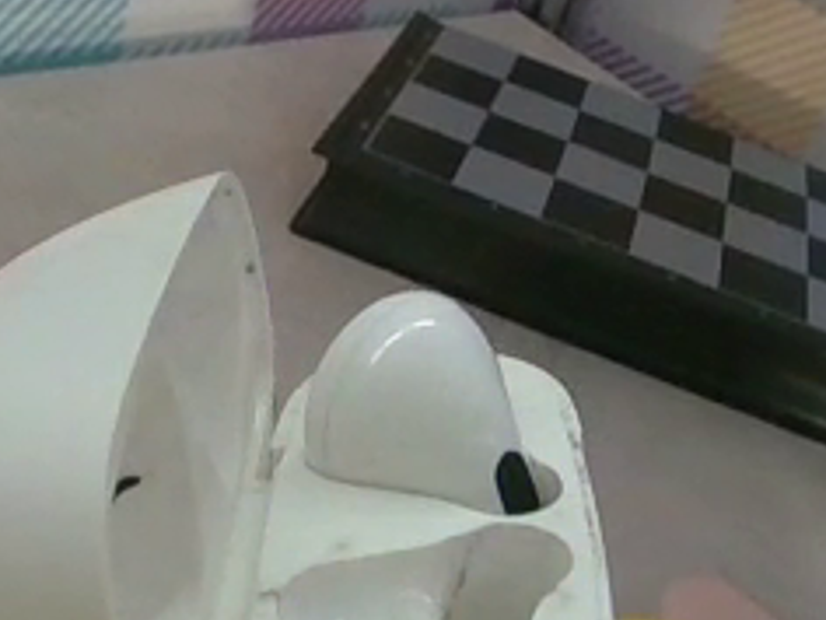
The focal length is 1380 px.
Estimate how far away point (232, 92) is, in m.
0.69
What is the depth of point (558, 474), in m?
0.09
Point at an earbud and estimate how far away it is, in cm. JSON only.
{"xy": [407, 394], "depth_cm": 8.4}
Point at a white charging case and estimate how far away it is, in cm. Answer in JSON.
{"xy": [127, 555], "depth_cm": 6.4}
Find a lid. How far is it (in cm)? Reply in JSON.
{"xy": [78, 422], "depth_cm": 6.2}
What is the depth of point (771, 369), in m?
0.57
